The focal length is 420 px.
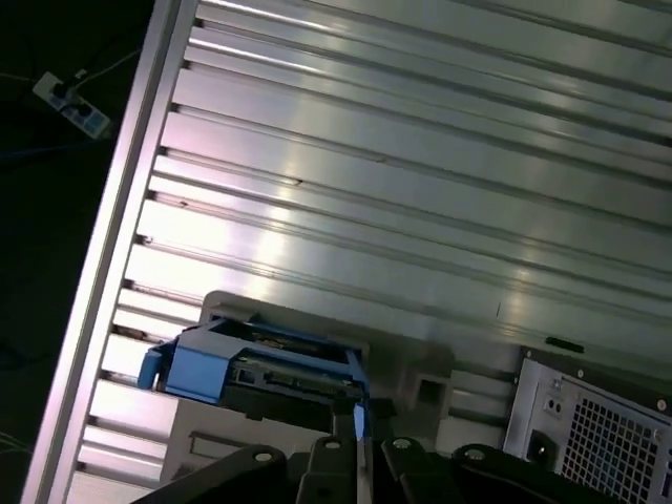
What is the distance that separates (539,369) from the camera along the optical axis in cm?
34.6

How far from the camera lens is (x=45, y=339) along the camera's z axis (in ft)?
3.85

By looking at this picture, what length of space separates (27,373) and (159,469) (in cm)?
110.0

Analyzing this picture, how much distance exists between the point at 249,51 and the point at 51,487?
415 millimetres

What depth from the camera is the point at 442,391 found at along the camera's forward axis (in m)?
0.32

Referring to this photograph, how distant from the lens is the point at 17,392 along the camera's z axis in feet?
3.83

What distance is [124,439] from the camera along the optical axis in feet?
1.16

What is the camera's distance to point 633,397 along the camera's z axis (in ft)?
0.74

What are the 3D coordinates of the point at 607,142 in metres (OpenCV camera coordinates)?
(0.247, -0.103, 0.371)

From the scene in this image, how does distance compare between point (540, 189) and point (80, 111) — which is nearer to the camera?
point (540, 189)

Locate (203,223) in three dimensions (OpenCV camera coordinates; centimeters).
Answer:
(-11.4, -2.9, 36.3)

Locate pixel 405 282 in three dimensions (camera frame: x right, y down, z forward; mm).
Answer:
(63, 23, 363)

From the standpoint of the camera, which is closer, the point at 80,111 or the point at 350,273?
the point at 350,273

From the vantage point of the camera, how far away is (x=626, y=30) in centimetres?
37.5

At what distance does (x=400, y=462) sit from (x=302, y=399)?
107 mm

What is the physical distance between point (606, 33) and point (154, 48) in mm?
407

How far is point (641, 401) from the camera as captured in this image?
0.722ft

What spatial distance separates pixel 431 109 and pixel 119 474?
16.42 inches

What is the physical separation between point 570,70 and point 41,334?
4.509 ft

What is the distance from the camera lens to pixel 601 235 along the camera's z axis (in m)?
0.37

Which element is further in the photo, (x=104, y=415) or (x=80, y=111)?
(x=80, y=111)
